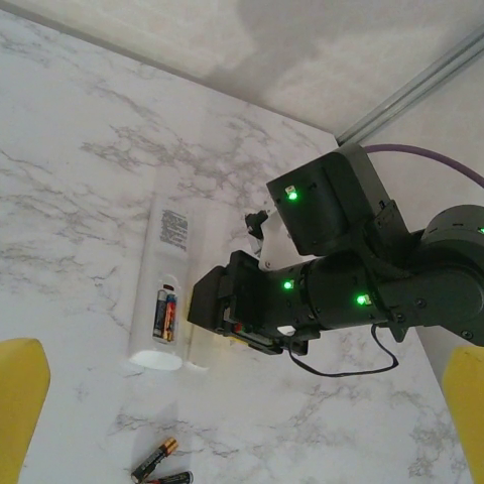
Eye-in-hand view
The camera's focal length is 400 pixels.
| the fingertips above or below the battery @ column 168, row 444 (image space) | above |
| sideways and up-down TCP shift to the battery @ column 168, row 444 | 6 cm left and 24 cm down |
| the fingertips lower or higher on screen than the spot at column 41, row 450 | higher |
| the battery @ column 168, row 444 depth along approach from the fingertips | 13 cm |
